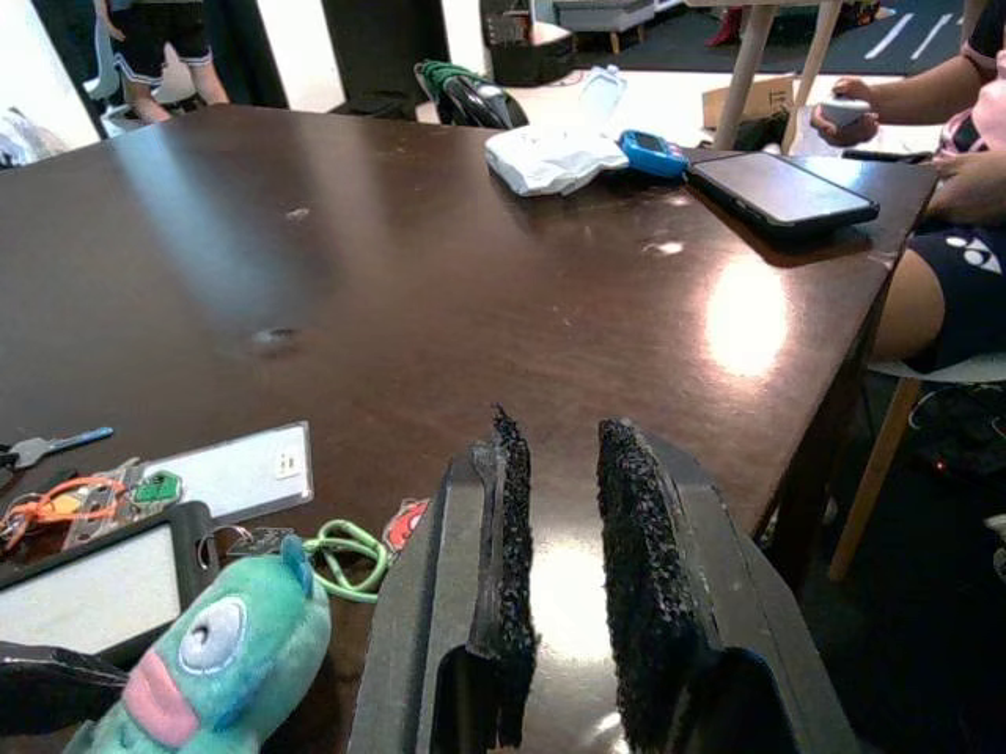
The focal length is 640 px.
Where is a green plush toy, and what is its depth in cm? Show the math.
Location: (236, 663)
Edges: (167, 633), (276, 728)
Span in the image = sqrt((276 - 167)^2 + (728 - 633)^2) = 145 px
Real span ≈ 4.3 cm
Depth = focal length * real span / span in the image = 640 * 4.3 / 145 = 19.0 cm
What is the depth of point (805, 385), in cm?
30.2
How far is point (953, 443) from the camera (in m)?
1.069
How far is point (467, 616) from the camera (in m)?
0.069
